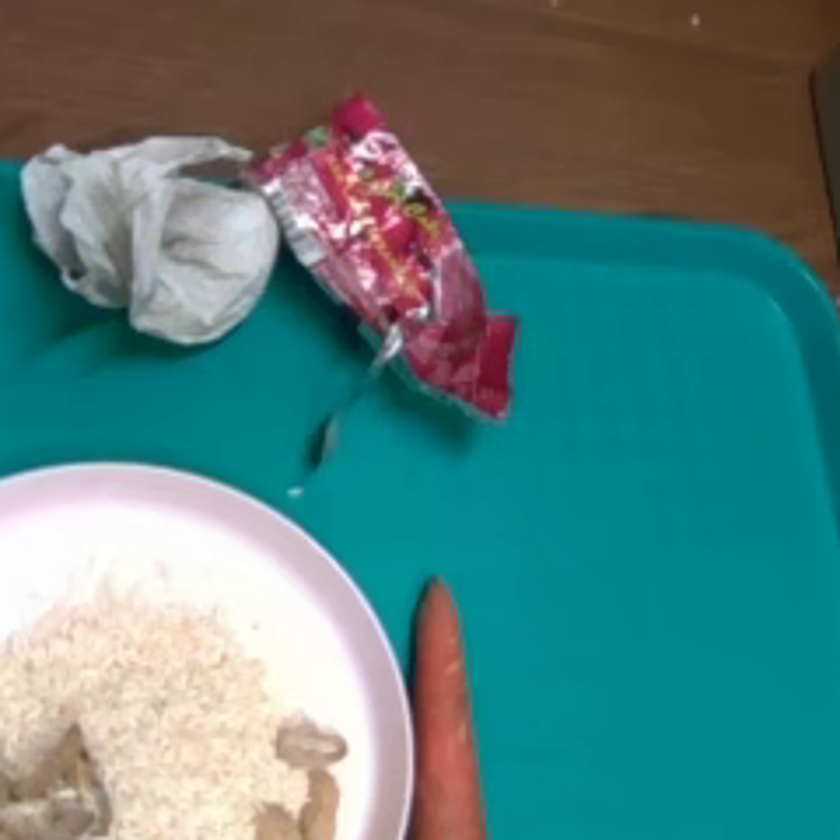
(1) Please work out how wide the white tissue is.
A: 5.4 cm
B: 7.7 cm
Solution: B
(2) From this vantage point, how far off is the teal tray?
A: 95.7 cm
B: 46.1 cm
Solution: B
